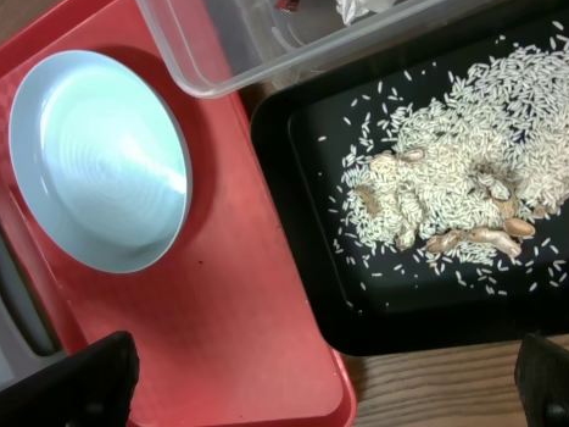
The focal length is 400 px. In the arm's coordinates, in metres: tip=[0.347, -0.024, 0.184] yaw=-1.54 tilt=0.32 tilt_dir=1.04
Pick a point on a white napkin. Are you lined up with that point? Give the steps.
White napkin: at (356, 6)
Where the gripper would land: (403, 190)
Error right in the picture ~ -0.029 m
Error up in the picture ~ 0.111 m
Picture right, in the arm's axes = (cos(yaw), sin(yaw)) = (cos(-1.54), sin(-1.54)) = (0.031, -1.000)
Picture up, in the arm's axes = (-sin(yaw), cos(yaw)) = (1.000, 0.031)
Move = error right * picture right + error up * picture up = -0.029 * (0.031, -1.000) + 0.111 * (1.000, 0.031) = (0.110, 0.032) m
Target = tip + move = (0.347, -0.024) + (0.110, 0.032) = (0.457, 0.008) m
Length of the move = sqrt(0.110**2 + 0.032**2) = 0.115 m
Lined up (within 0.02 m)? 0.115 >= 0.02, so no
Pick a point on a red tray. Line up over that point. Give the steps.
Red tray: at (241, 366)
Where the gripper would land: (403, 190)
Error right in the picture ~ -0.137 m
Error up in the picture ~ -0.176 m
Picture right, in the arm's axes = (cos(yaw), sin(yaw)) = (cos(-1.54), sin(-1.54)) = (0.031, -1.000)
Picture up, in the arm's axes = (-sin(yaw), cos(yaw)) = (1.000, 0.031)
Move = error right * picture right + error up * picture up = -0.137 * (0.031, -1.000) + (-0.176) * (1.000, 0.031) = (-0.180, 0.132) m
Target = tip + move = (0.347, -0.024) + (-0.180, 0.132) = (0.167, 0.108) m
Length of the move = sqrt((-0.180)**2 + 0.132**2) = 0.223 m
Lined up before moving (within 0.02 m)? 0.223 >= 0.02, so no
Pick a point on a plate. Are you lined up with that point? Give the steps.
Plate: at (95, 138)
Where the gripper would land: (403, 190)
Error right in the picture ~ -0.262 m
Error up in the picture ~ 0.028 m
Picture right, in the arm's axes = (cos(yaw), sin(yaw)) = (cos(-1.54), sin(-1.54)) = (0.031, -1.000)
Picture up, in the arm's axes = (-sin(yaw), cos(yaw)) = (1.000, 0.031)
Move = error right * picture right + error up * picture up = -0.262 * (0.031, -1.000) + 0.028 * (1.000, 0.031) = (0.020, 0.263) m
Target = tip + move = (0.347, -0.024) + (0.020, 0.263) = (0.367, 0.239) m
Length of the move = sqrt(0.020**2 + 0.263**2) = 0.264 m
Lined up (within 0.02 m)? 0.264 >= 0.02, so no
